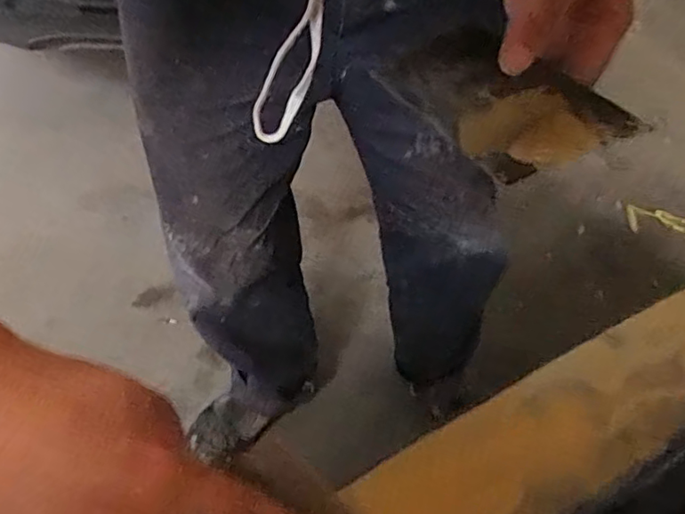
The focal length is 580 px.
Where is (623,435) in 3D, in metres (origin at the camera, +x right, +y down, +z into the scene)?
(0.145, 0.092, 0.299)

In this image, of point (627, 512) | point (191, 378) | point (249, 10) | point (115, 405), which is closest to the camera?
point (115, 405)

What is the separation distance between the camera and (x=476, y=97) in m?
0.300

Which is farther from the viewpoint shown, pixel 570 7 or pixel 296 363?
pixel 296 363

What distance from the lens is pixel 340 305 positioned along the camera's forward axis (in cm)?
118.5

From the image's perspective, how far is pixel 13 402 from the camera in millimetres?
202

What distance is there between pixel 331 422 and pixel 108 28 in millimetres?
948

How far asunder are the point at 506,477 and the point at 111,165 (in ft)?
4.429

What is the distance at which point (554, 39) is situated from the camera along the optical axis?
0.303 m

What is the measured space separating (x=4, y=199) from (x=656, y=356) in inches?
57.35

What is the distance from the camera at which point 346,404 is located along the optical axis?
103.7 centimetres

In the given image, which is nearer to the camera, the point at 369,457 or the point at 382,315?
the point at 369,457

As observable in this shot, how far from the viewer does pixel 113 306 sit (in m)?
1.143

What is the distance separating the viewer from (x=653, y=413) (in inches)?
12.07

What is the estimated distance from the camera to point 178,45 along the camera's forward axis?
0.521 m

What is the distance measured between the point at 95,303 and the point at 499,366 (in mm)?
888

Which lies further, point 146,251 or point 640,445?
point 146,251

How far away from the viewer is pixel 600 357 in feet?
1.129

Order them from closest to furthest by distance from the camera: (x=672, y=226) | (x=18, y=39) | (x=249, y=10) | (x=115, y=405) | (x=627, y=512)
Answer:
(x=115, y=405) → (x=627, y=512) → (x=249, y=10) → (x=18, y=39) → (x=672, y=226)

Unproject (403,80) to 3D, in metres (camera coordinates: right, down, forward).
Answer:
(0.035, -0.100, 0.328)

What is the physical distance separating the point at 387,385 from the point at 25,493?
87.5 cm

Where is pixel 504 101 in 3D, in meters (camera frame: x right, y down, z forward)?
(0.082, -0.078, 0.291)

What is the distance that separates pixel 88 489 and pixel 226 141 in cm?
42.3
